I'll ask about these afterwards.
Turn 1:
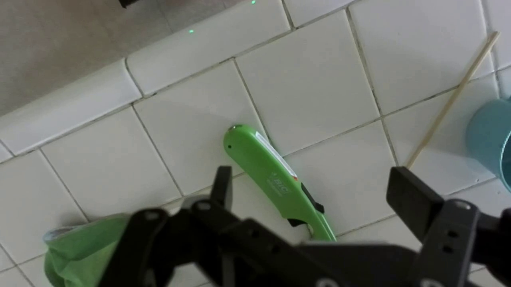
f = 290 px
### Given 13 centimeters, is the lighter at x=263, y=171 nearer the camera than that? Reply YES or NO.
NO

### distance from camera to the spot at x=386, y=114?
29.5 centimeters

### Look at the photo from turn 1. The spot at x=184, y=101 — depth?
29.0 centimeters

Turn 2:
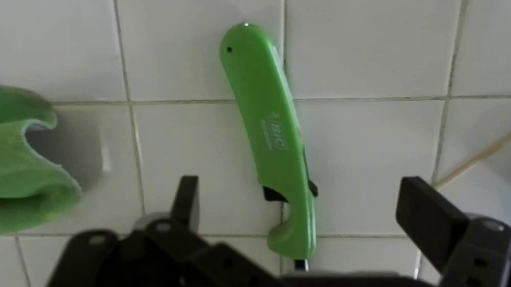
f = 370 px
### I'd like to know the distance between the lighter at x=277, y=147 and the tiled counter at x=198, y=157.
6.6 centimeters

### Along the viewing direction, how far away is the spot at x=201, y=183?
29.0 centimeters

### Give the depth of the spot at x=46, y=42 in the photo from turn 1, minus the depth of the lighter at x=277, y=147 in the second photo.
93.9 centimeters

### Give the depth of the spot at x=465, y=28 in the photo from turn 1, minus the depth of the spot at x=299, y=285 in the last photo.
18.4 centimeters

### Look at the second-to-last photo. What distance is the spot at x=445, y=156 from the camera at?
30.9 centimeters

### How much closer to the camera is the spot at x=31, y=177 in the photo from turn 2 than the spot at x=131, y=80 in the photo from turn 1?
3.9 centimeters

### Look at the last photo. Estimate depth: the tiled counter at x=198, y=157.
28.2 centimeters

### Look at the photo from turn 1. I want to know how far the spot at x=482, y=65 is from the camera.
28.2 centimeters

